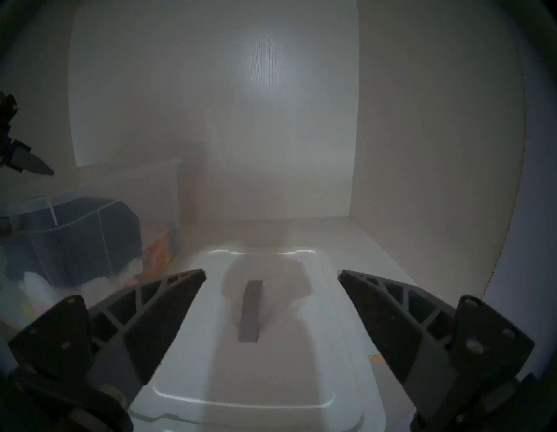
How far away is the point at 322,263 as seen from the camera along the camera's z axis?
44.7 cm

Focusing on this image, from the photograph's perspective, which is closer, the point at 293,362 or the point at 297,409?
the point at 297,409

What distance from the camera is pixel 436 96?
306 mm

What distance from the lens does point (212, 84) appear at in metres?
0.587

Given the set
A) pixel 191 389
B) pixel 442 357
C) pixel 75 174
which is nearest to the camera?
pixel 442 357

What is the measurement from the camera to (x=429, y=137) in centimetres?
33.9

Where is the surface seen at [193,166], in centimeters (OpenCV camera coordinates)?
(-26.3, -15.2, 66.9)

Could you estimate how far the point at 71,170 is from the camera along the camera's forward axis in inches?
23.90

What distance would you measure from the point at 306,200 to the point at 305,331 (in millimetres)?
488

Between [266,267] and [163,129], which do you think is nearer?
[266,267]

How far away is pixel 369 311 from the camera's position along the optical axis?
0.083m

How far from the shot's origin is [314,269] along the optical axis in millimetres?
428

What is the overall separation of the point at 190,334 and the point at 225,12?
78.4 cm

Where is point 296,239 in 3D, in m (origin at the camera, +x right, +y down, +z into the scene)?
(0.059, 0.071, 0.583)

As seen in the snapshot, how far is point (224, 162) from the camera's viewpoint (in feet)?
2.195

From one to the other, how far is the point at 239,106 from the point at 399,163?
466 millimetres

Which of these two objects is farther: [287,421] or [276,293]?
[276,293]

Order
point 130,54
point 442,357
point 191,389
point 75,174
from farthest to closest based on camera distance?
point 75,174, point 130,54, point 191,389, point 442,357

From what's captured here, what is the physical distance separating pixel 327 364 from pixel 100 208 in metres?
0.346

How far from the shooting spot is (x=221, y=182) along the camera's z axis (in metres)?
0.690

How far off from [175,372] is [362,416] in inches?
8.43

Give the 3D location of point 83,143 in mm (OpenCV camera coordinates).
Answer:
(-663, -241, 621)

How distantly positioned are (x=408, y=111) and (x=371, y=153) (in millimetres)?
174
